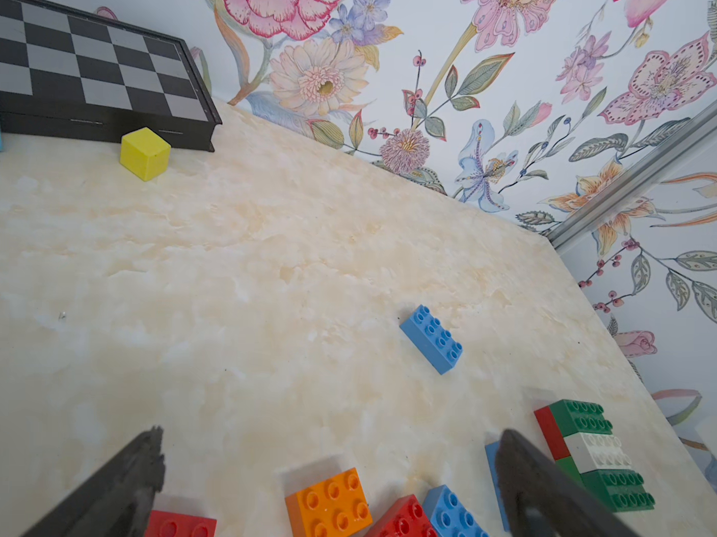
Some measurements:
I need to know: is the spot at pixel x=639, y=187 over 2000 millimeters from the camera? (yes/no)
No
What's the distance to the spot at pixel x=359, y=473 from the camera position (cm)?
25.9 centimeters
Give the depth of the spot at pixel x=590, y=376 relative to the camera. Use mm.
529 millimeters
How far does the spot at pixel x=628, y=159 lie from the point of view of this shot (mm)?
711 millimeters
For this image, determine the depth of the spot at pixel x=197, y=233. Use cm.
30.4 centimeters
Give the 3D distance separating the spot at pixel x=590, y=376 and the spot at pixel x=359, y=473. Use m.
0.428 meters
